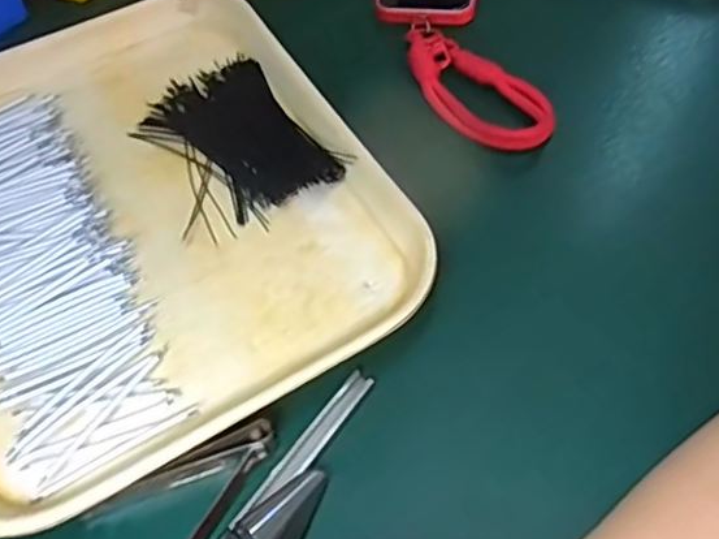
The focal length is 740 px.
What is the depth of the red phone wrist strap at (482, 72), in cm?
44.6
